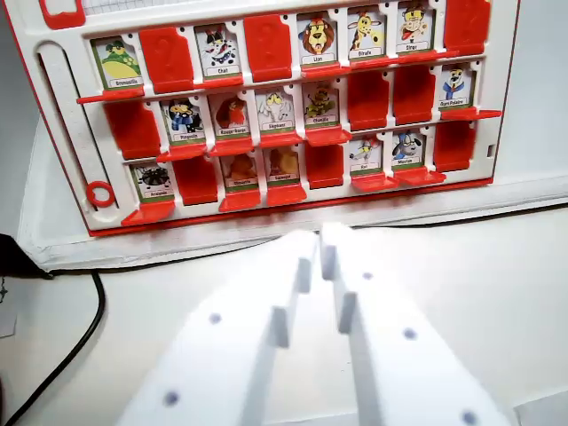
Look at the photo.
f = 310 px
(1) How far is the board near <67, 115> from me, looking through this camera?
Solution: 8.0 inches
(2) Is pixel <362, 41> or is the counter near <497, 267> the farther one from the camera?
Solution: the counter near <497, 267>
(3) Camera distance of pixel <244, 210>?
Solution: 9.6 inches
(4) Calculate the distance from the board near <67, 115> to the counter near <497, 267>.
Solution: 12.9 inches
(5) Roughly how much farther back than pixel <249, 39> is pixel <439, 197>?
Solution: 2.3 inches
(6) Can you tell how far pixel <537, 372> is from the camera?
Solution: 8.2 inches
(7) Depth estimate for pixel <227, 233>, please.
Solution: 9.6 inches
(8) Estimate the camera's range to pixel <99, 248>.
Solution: 9.5 inches
